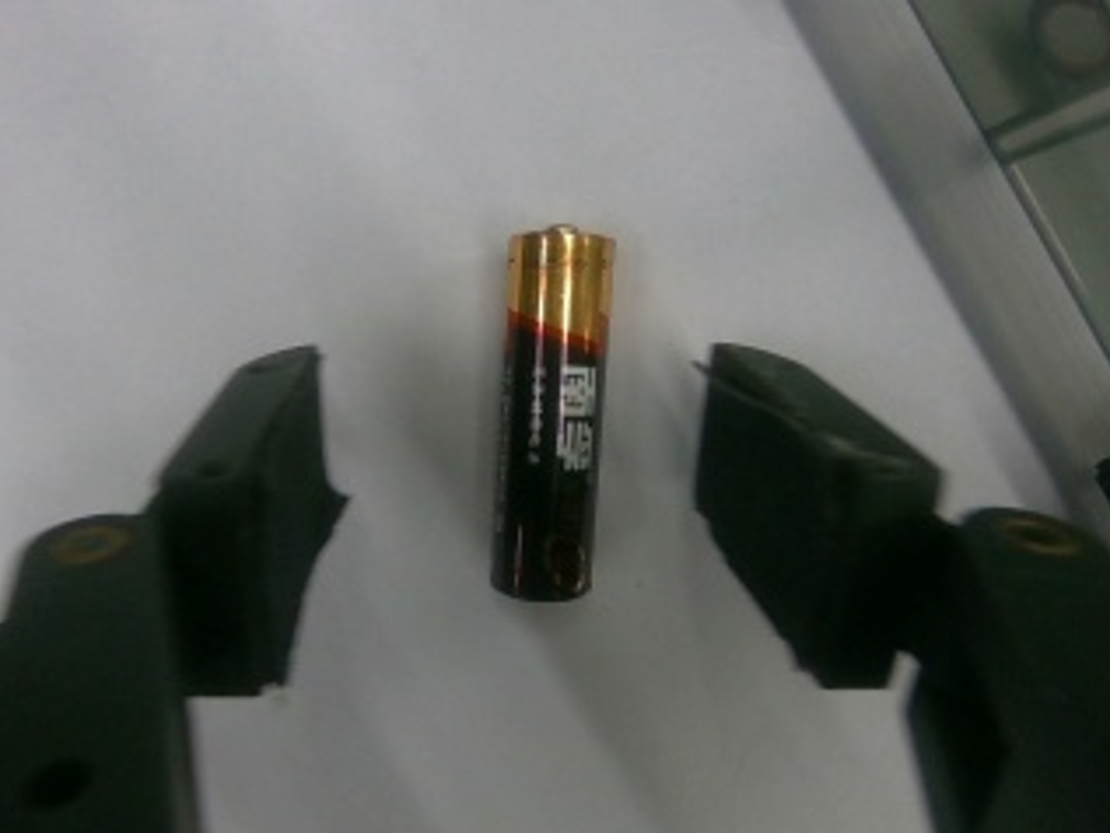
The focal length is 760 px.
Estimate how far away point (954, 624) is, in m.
0.065
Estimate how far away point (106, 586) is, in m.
0.065
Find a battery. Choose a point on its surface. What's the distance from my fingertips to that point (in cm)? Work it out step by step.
Where the fingertips would meet: at (517, 464), depth ≈ 11.2 cm
Battery: at (558, 253), depth ≈ 9.9 cm
Forward = object depth - fingertip depth = 9.9 - 11.2 = -1.3 cm
Right of the fingertips ≈ 0.4 cm
Down from the fingertips ≈ -2.8 cm
Straight-line distance = sqrt(forward^2 + right^2 + down^2) = sqrt((-1.3)^2 + 0.4^2 + (-2.8)^2) = 3.1 cm
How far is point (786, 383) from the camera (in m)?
0.083
